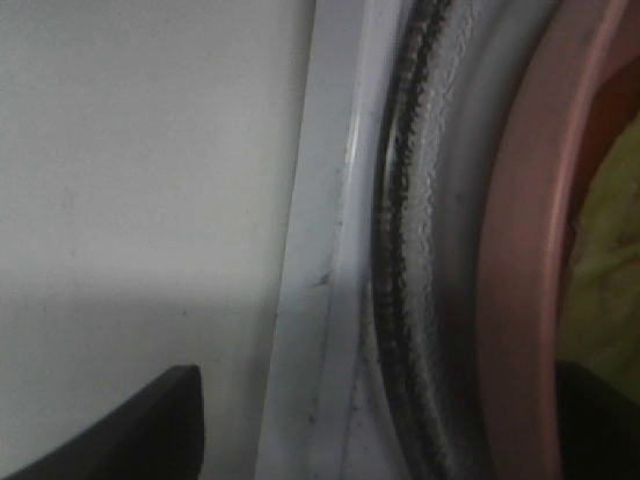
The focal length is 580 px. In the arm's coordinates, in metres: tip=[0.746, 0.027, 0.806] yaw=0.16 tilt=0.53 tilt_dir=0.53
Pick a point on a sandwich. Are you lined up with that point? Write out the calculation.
Sandwich: at (638, 220)
Spot straight below the gripper: (356, 394)
Error right in the image ≈ 0.062 m
Error up in the image ≈ 0.037 m
Image right, in the arm's axes = (cos(yaw), sin(yaw)) = (cos(0.16), sin(0.16)) = (0.987, 0.159)
Image up, in the arm's axes = (-sin(yaw), cos(yaw)) = (-0.159, 0.987)
Move = error right * image right + error up * image up = 0.062 * (0.987, 0.159) + 0.037 * (-0.159, 0.987) = (0.055, 0.046) m
Target = tip + move = (0.746, 0.027) + (0.055, 0.046) = (0.801, 0.073) m
Distance to move = sqrt(0.055^2 + 0.046^2) = 0.072 m
Lined up (within 0.02 m)? 0.072 >= 0.02, so no
